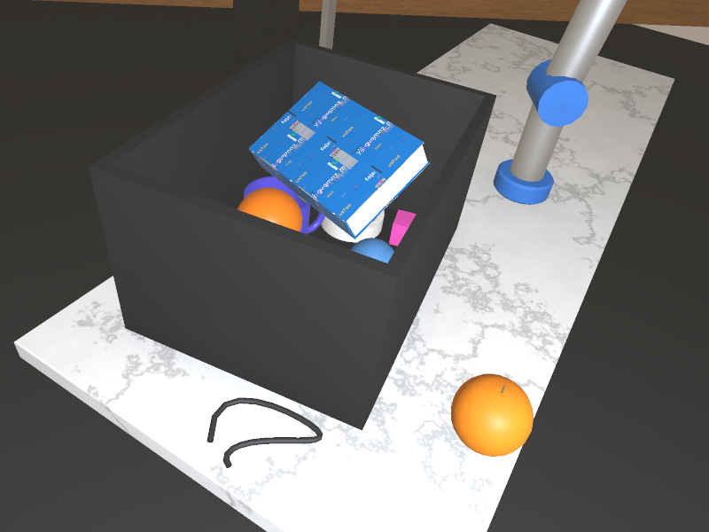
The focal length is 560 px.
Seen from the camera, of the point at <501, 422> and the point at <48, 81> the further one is the point at <48, 81>.
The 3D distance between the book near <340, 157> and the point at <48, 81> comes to 2.420 metres.
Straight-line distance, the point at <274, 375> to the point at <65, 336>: 0.249 metres.
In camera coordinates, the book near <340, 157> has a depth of 0.600 metres.
